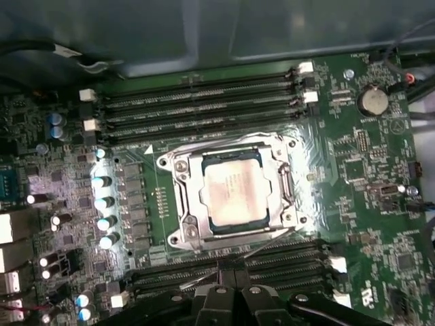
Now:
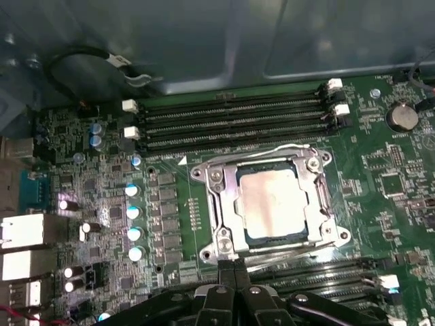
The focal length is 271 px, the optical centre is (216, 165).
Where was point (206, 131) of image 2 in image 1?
[171, 118]
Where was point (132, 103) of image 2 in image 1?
[90, 93]
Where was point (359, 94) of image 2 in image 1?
[332, 74]
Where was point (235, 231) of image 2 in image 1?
[200, 219]
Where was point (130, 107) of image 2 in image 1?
[88, 98]
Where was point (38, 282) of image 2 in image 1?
[15, 273]
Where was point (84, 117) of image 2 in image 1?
[43, 104]
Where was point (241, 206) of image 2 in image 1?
[206, 195]
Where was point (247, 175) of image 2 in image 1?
[213, 165]
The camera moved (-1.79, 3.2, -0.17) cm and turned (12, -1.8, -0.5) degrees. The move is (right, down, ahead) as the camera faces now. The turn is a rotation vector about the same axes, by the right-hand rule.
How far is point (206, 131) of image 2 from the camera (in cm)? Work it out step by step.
Same point in image 1: (171, 118)
Lens distortion: small
Without the rotation = (171, 118) rotated by (-12, 1.8, 0.5) degrees = (180, 175)
Parallax in y = 175 - 131 = 44 px
Pixels from centre = 175 - 165 = 10 px
Depth = (focal length * move down - pixels from centre * move ahead) / parallax = (271 * 3.2 - 10 * (-0.17)) / 44 = (867.2 - (-1.7)) / 44 = 868.9 / 44 = 19.7 cm
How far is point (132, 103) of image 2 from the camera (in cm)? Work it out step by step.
Same point in image 1: (90, 93)
Lens distortion: small
Without the rotation = (90, 93) rotated by (-12, 1.8, 0.5) degrees = (104, 151)
Parallax in y = 151 - 103 = 48 px
Pixels from centre = 151 - 165 = -14 px
Depth = (focal length * move down - pixels from centre * move ahead) / parallax = (271 * 3.2 - (-14) * (-0.17)) / 48 = (867.2 - 2.38) / 48 = 864.82 / 48 = 18.0 cm
